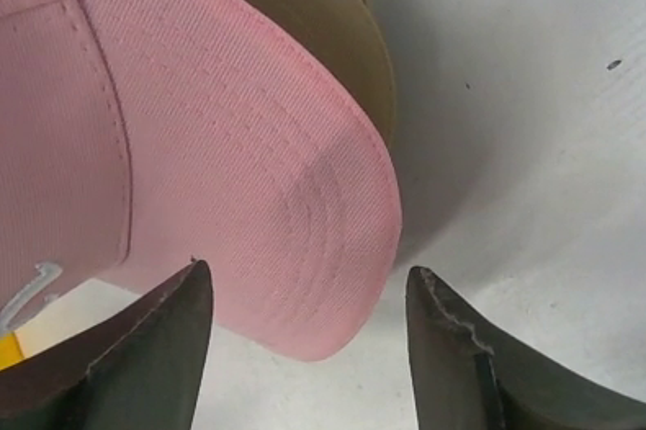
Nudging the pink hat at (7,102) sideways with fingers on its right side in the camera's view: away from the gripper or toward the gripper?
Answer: away from the gripper
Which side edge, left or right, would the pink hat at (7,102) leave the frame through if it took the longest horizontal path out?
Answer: right
